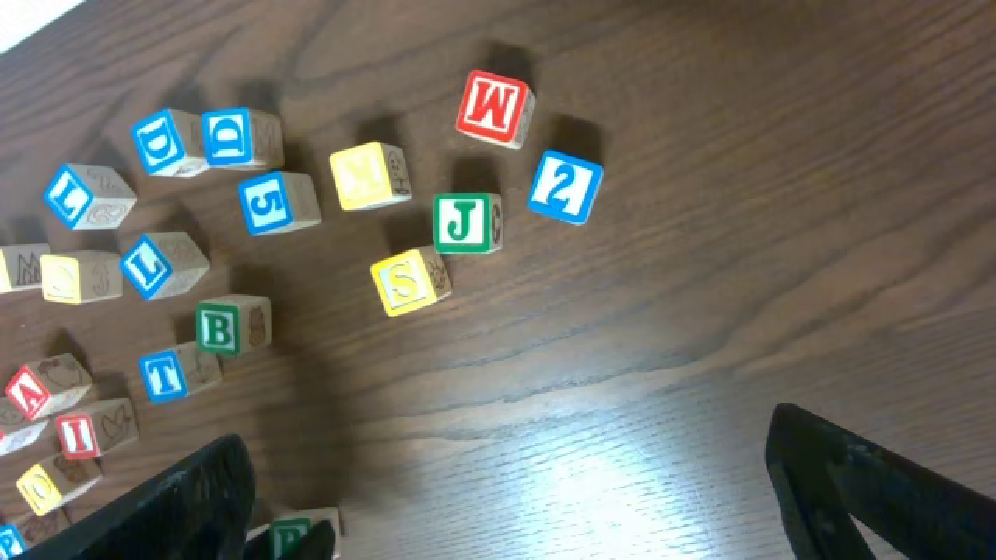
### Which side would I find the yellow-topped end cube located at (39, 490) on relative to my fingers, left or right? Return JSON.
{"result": "left"}

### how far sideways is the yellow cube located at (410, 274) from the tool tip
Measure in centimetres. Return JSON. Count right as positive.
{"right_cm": -4.5}

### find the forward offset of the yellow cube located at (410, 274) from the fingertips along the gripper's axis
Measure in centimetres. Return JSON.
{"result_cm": 17.0}

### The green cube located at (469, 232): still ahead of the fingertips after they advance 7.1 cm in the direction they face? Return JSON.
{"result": true}

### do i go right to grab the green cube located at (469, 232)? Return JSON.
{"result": false}

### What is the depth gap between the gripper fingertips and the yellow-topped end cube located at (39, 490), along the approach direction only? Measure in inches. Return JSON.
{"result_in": 7.1}

